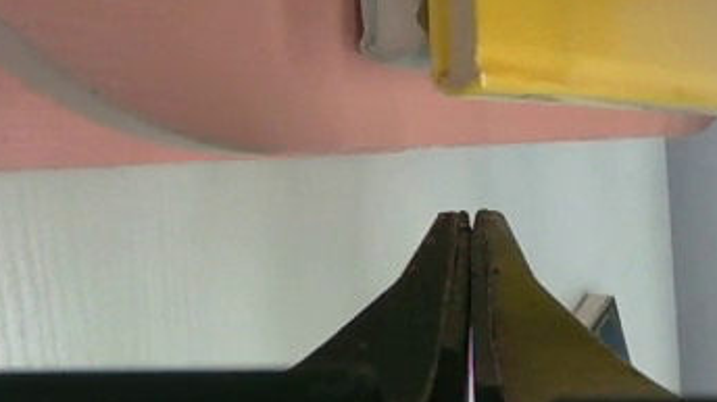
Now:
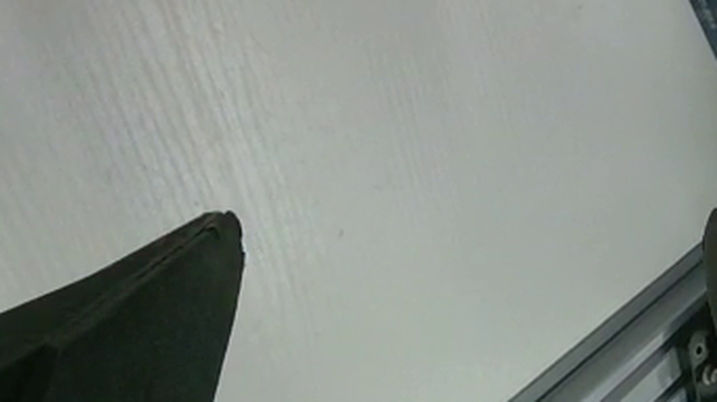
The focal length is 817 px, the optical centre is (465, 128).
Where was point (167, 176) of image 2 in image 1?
out of view
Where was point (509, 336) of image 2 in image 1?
out of view
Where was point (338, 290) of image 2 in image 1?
out of view
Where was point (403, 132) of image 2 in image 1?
out of view
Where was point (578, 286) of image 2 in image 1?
out of view
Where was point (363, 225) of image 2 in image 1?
out of view
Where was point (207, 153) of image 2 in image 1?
out of view
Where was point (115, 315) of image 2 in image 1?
on the gripper
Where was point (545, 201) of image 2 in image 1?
out of view
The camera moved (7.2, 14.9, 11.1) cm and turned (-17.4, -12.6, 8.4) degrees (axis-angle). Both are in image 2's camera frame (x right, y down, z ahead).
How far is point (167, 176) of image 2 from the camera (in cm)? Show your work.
Match in image 1: out of view, so can't triangulate
Depth by eye ≈ 29.2 cm
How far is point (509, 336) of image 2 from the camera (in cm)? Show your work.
Match in image 1: out of view, so can't triangulate
Depth by eye ≈ 41.4 cm
